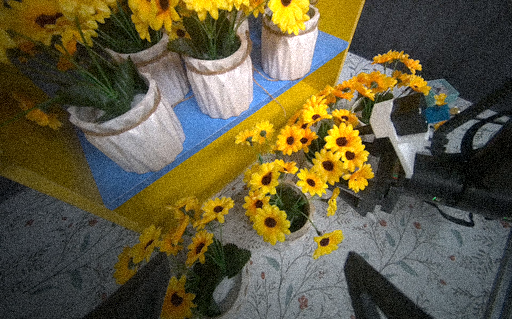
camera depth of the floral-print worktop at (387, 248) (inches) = 11.6
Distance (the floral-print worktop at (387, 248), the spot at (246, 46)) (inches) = 14.3
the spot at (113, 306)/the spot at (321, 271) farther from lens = spot at (321, 271)
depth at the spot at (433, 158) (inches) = 8.4
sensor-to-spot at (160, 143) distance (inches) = 7.9
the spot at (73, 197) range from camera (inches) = 6.8
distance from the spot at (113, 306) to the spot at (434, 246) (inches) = 16.6
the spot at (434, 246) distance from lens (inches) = 11.5
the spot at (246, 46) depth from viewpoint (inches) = 8.8
